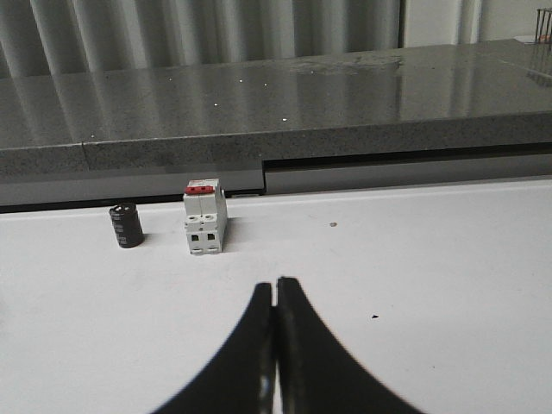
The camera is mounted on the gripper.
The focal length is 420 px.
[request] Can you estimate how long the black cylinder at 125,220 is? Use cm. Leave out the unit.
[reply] 5.1
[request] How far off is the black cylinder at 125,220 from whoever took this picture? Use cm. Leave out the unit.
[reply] 48.6
